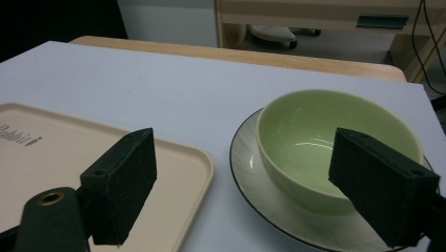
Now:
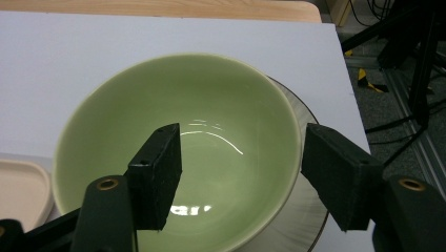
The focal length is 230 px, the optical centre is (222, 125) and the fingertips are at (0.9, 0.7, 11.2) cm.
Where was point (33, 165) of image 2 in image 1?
[200, 150]
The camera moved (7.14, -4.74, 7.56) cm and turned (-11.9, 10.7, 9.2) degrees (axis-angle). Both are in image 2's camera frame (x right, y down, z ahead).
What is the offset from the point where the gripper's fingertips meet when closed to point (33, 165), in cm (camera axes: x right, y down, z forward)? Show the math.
In image 1: (200, 150)
Lens distortion: small
With the camera's turn undone = (200, 150) rotated by (11.9, -10.7, -9.2) degrees = (156, 109)
Disparity in x = 156 - 33 = 123 px
Pixels from centre = 156 - 222 = -66 px
Depth = (focal length * move right - pixels from centre * move ahead) / disparity = (230 * 7.14 - (-66) * 7.56) / 123 = (1642.2 - (-498.96)) / 123 = 2141.16 / 123 = 17.4 cm
Right of the camera ~ -14.5 cm
Down from the camera ~ 3.1 cm
Offset = (right, down, depth) - fingertips = (-14.5, 3.1, 17.4) - (0.9, 0.7, 11.2) = (-15.4, 2.4, 6.2) cm
Is that point where the fingertips would close? no
